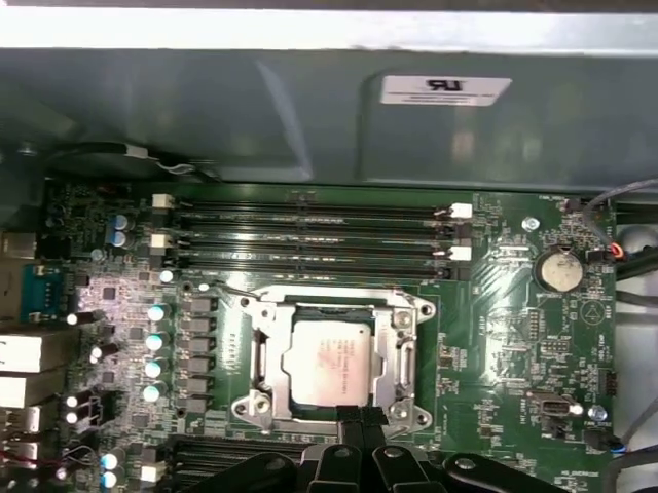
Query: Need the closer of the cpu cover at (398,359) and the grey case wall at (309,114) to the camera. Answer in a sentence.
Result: Looking at the cpu cover at (398,359) and the grey case wall at (309,114), the camera sits closer to the grey case wall.
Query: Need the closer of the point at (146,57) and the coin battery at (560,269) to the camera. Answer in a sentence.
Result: Looking at the point at (146,57) and the coin battery at (560,269), the camera sits closer to the point at (146,57).
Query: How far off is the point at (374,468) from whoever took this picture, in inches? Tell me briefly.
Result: The depth of the point at (374,468) is 4.1 in.
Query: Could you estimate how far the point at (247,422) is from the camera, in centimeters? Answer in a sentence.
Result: The z-distance from the camera to the point at (247,422) is 21.1 cm.
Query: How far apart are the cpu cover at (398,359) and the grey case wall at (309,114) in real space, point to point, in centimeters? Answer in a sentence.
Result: The distance from the cpu cover at (398,359) to the grey case wall at (309,114) is 13.0 cm.
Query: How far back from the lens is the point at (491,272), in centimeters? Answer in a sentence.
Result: The z-distance from the camera to the point at (491,272) is 20.9 cm.
